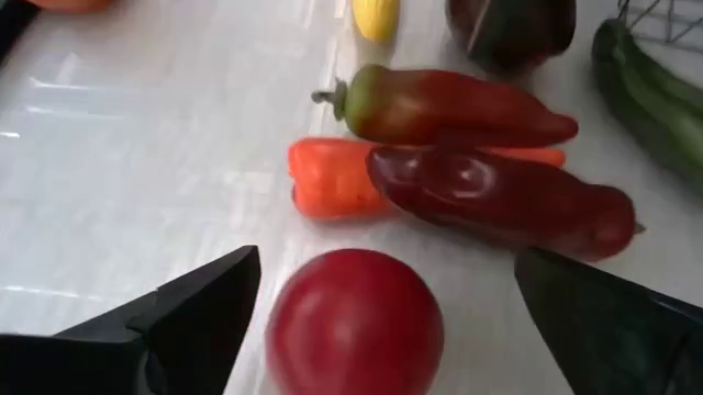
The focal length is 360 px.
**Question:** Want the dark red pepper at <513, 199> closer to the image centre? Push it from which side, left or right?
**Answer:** right

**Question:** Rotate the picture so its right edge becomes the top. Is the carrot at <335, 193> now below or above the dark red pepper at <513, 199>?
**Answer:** below

